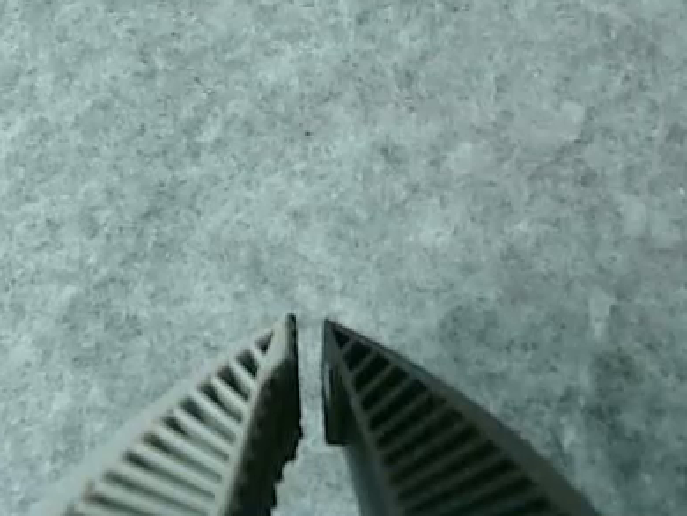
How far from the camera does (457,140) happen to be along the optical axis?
168mm

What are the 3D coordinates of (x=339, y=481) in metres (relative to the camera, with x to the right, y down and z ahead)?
(-0.001, 0.042, 0.154)

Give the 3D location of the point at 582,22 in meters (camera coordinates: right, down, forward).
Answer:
(0.052, -0.052, 0.171)

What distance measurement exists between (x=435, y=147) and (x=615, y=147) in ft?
0.121

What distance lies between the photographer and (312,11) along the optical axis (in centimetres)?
18.3

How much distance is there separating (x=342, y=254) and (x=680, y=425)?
71mm

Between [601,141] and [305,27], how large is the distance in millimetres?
71

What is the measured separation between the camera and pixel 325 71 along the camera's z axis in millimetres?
178

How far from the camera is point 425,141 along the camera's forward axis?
169 millimetres

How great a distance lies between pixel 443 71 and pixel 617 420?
8.0 centimetres

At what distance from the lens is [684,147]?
160 millimetres

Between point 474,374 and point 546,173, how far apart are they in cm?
4.4

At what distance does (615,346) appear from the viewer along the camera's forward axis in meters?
0.153

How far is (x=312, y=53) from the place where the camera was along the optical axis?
0.589 ft

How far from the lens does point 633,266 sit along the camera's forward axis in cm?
15.6

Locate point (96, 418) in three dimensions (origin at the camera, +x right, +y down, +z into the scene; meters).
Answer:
(-0.049, 0.032, 0.164)

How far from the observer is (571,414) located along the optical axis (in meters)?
0.151

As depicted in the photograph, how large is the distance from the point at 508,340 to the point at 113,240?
86 millimetres
